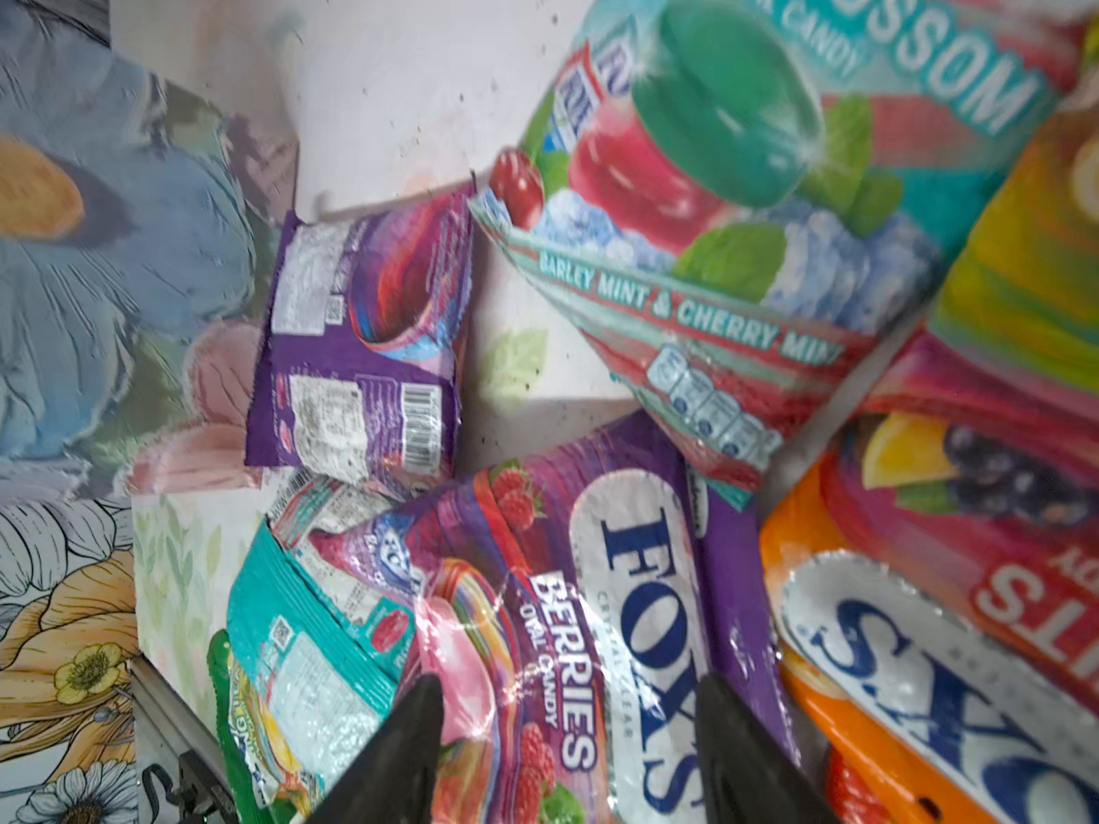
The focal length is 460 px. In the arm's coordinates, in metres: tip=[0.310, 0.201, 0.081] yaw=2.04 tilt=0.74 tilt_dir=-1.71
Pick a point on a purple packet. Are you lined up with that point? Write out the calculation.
Purple packet: at (355, 413)
Going straight down, the gripper lands at: (656, 619)
Gap right in the image ~ -0.146 m
Gap up in the image ~ 0.052 m
Image right, in the arm's axes = (cos(yaw), sin(yaw)) = (cos(2.04), sin(2.04)) = (-0.452, 0.892)
Image up, in the arm's axes = (-sin(yaw), cos(yaw)) = (-0.892, -0.452)
Move = gap right * image right + gap up * image up = -0.146 * (-0.452, 0.892) + 0.052 * (-0.892, -0.452) = (0.020, -0.154) m
New position = tip + move = (0.310, 0.201) + (0.020, -0.154) = (0.330, 0.047) m
Length of the move = sqrt(0.020**2 + (-0.154)**2) = 0.155 m
Lined up (within 0.02 m)? 0.155 >= 0.02, so no
